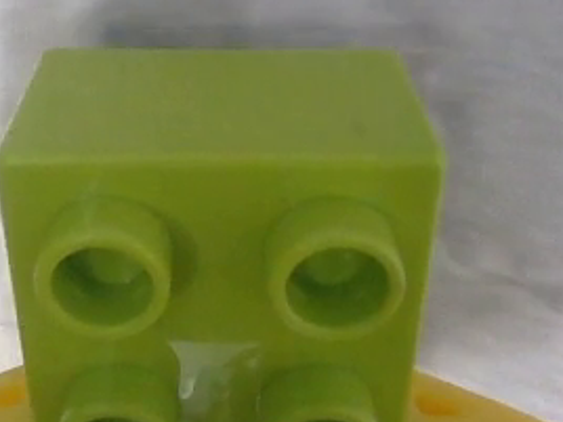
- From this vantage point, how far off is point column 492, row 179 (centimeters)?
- 9.5 cm.
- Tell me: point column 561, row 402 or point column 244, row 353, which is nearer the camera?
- Point column 244, row 353.
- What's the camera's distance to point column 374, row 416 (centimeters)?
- 6.8 cm.
